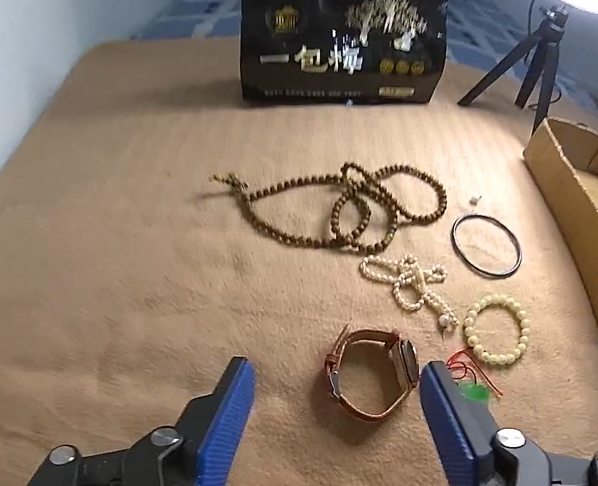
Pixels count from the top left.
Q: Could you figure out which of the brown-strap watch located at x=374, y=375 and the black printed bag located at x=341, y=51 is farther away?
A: The black printed bag.
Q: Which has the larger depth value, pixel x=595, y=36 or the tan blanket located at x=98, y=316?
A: Pixel x=595, y=36.
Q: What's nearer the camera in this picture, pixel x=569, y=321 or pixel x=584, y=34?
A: Pixel x=569, y=321.
